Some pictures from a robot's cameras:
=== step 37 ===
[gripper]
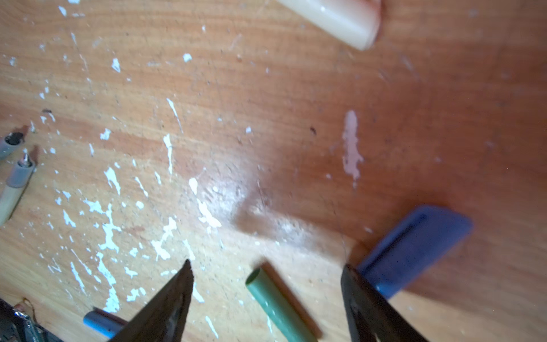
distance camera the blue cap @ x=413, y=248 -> 8.0 cm
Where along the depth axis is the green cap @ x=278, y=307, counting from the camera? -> 10.8 cm
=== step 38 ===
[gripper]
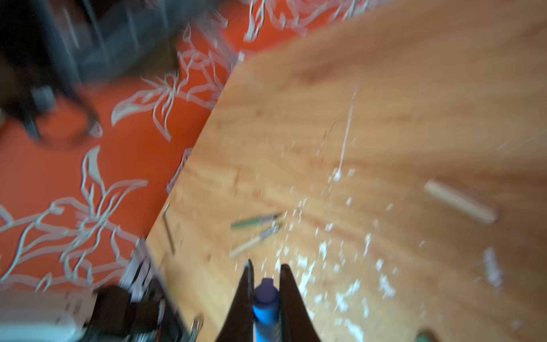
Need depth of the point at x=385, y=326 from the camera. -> 19.9 cm
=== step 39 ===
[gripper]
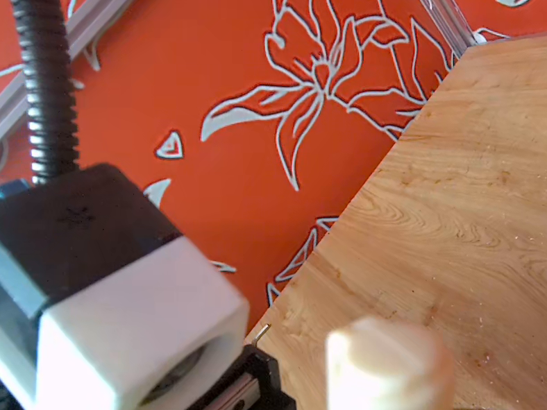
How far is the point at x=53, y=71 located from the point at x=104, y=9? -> 60.7 cm
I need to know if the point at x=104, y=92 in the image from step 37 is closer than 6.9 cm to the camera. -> no
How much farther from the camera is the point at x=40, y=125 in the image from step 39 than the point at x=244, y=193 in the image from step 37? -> 2.2 cm
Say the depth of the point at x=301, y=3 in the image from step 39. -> 77.0 cm
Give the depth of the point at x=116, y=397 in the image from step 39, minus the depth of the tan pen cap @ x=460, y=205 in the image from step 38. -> -11.7 cm
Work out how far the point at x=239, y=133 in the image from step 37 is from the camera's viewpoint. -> 10.0 cm
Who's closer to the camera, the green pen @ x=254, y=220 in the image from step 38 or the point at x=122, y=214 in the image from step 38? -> the green pen @ x=254, y=220 in the image from step 38
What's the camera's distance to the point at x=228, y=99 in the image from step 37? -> 9.8 cm
